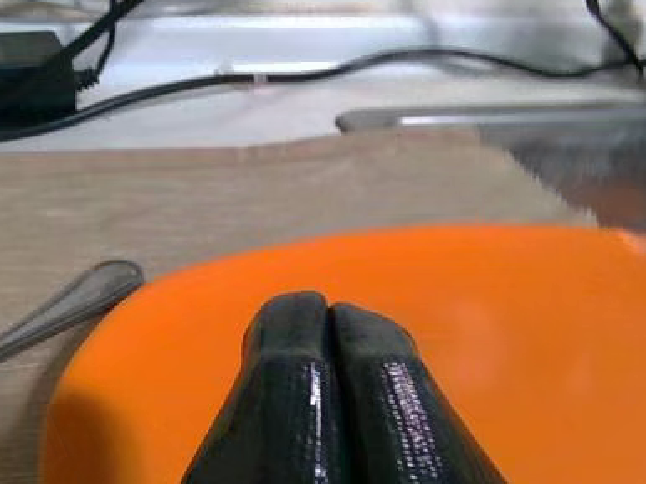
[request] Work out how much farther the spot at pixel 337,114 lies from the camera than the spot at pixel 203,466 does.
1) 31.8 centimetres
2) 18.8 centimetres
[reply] 1
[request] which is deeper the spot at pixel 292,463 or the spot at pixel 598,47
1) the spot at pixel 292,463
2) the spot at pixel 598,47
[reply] 2
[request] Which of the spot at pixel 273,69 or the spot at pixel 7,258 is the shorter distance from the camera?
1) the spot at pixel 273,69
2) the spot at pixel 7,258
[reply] 2
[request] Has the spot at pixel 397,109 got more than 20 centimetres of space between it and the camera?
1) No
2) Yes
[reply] 2
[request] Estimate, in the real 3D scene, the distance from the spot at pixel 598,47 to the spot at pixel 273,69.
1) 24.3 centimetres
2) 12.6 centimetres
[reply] 1
